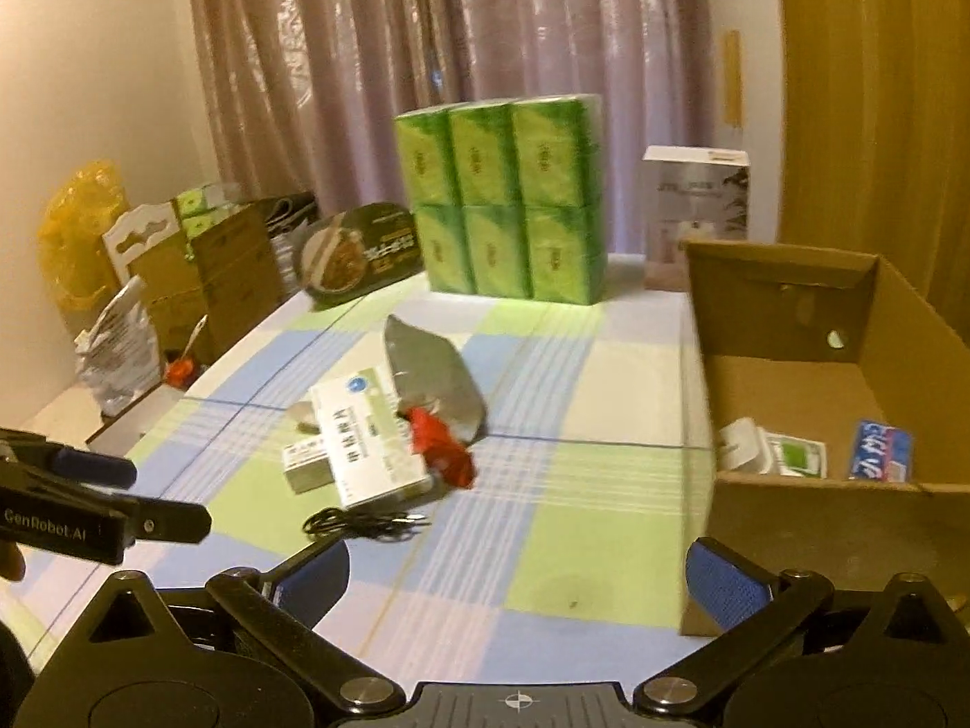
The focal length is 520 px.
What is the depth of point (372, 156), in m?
1.526
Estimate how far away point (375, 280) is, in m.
0.749
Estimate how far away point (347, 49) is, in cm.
129.9
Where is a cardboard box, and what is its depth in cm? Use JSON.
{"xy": [813, 342], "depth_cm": 47.8}
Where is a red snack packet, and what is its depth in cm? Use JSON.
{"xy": [433, 439], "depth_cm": 39.2}
